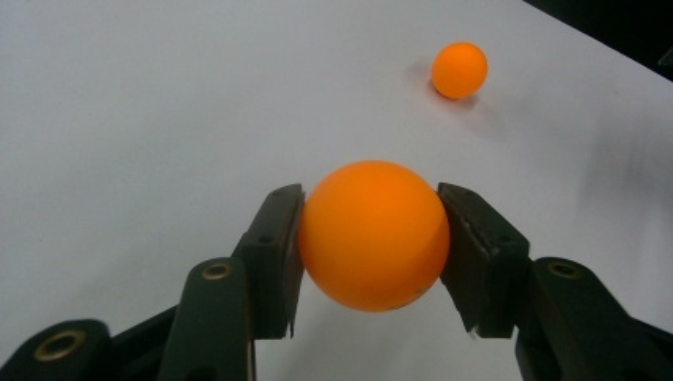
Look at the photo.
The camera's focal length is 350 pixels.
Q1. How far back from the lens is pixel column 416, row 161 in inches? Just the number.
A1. 8.8

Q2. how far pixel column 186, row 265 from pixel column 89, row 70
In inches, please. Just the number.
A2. 5.6

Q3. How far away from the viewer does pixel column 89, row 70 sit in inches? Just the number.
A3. 8.1

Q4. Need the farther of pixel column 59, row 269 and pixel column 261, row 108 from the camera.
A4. pixel column 261, row 108

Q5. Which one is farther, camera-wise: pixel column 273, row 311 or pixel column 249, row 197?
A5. pixel column 249, row 197

